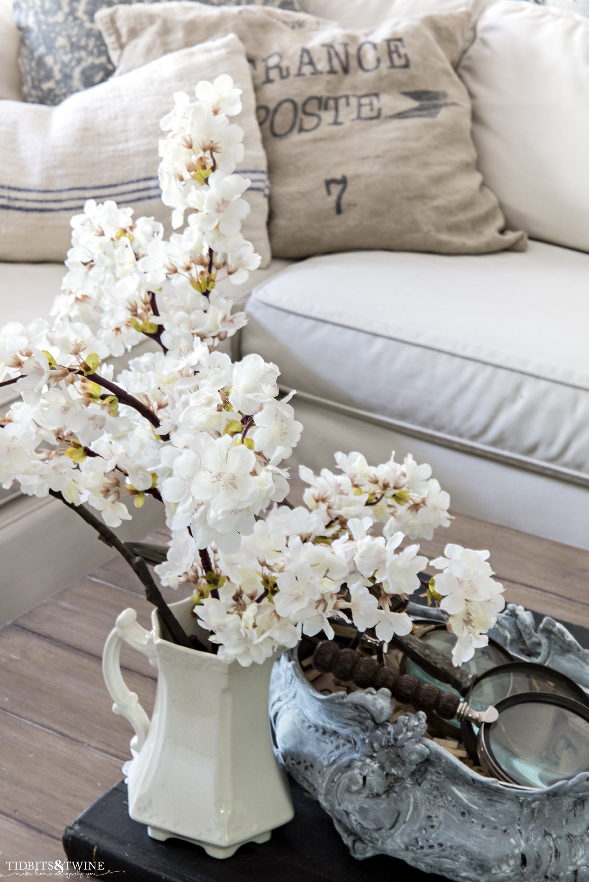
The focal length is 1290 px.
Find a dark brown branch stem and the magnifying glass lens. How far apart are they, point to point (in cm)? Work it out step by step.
Dark brown branch stem: pixel (136, 568), depth ≈ 104.2 cm
Magnifying glass lens: pixel (518, 685), depth ≈ 119.6 cm
Gap in the image plane ≈ 35.7 cm
Depth gap = 119.6 − 104.2 = 15.4 cm
Straight-line distance = √(gap in the image plane² + depth gap²) = √(35.7² + 15.4²) = 38.9 cm
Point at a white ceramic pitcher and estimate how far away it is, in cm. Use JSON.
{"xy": [198, 742], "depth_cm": 111.7}
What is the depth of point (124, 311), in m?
1.112
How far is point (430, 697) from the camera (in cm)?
115.2
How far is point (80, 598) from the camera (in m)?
1.525
